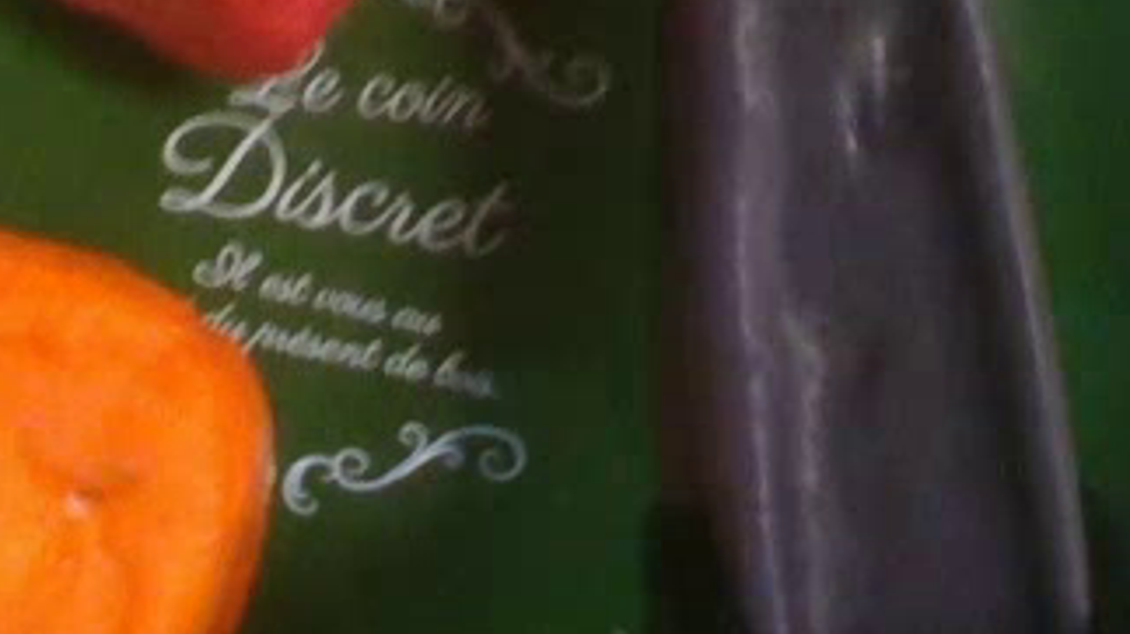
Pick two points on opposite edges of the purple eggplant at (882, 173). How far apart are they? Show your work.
Real span: about 2.8 cm
Endpoints: (673, 198), (1013, 159)
Span in the image = sqrt((1013 - 673)^2 + (198 - 159)^2) = 342 px
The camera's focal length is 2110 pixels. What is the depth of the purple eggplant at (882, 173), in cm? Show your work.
Distance from the camera = focal length * real span / span in the image = 2110 * 2.8 / 342 = 17.3 cm
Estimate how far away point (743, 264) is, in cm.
16.7
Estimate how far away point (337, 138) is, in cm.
24.4
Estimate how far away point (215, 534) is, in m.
0.193
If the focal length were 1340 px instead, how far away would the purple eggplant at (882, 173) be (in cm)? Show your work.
Distance from the camera = focal length * real span / span in the image = 1340 * 2.8 / 342 = 11.0 cm
